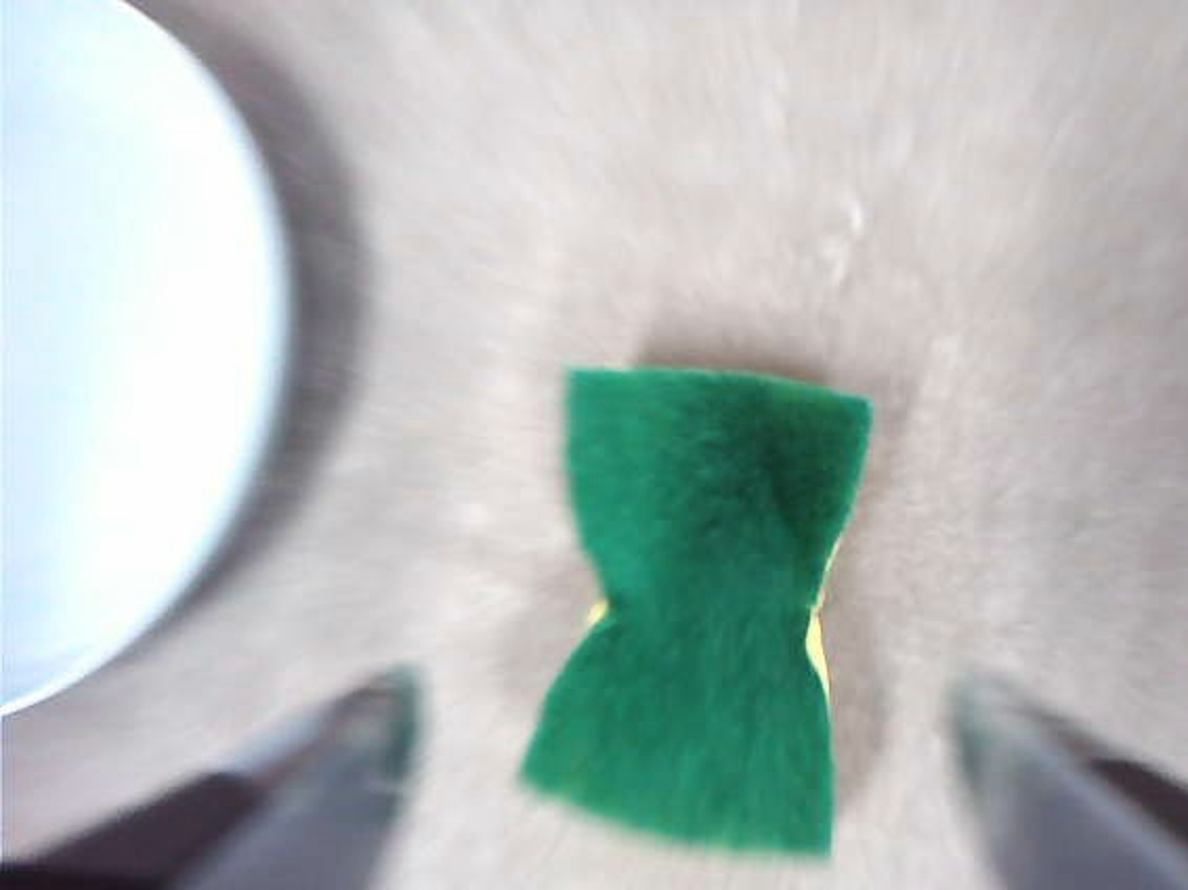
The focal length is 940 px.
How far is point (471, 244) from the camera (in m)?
0.250
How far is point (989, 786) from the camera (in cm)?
10.8
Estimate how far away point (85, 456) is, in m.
0.256
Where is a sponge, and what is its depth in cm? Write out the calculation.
Location: (704, 599)
Edges: (673, 838), (718, 372)
Apparent size = sqrt((718 - 673)^2 + (838 - 372)^2) = 468 px
True size: about 9.8 cm
Distance from the camera = focal length * true size / apparent size = 940 * 9.8 / 468 = 19.7 cm
